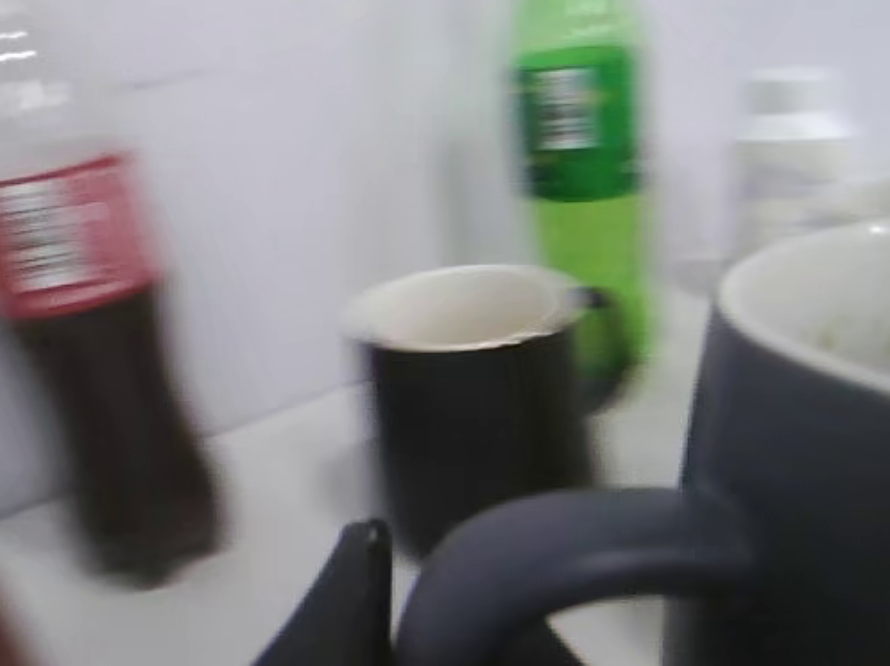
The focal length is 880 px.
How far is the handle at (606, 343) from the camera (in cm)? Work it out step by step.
True size ≈ 4.7 cm
Opposite edges: (606, 292), (608, 401)
Apparent size = √((608 − 606)² + (401 − 292)²) = 109 px
Depth = focal length × true size ÷ apparent size = 880 × 4.7 ÷ 109 = 37.9 cm
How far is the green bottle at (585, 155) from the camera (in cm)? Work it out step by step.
True size ≈ 4.9 cm
Opposite edges: (527, 159), (638, 152)
Apparent size = √((638 − 527)² + (159 − 152)²) = 111 px
Depth = focal length × true size ÷ apparent size = 880 × 4.9 ÷ 111 = 38.8 cm
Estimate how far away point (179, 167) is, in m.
0.402
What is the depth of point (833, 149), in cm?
46.7
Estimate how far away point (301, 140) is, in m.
0.430
